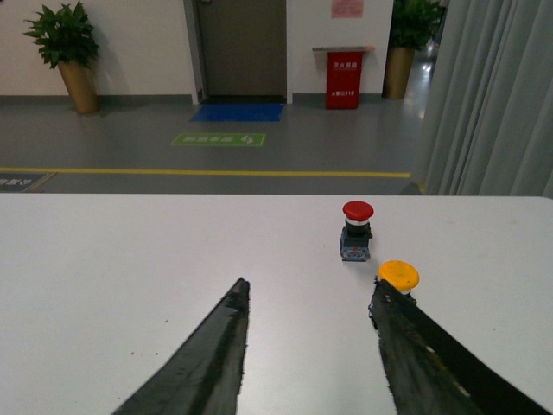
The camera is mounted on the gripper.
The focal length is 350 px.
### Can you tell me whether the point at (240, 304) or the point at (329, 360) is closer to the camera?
The point at (240, 304).

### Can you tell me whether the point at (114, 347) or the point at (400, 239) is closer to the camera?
The point at (114, 347).

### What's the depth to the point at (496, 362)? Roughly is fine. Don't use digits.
Thirteen inches.

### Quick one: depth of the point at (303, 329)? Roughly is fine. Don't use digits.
Fourteen inches.

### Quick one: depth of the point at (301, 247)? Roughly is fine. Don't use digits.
Nineteen inches.

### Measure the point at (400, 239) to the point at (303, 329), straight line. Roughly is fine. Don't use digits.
Eight inches.

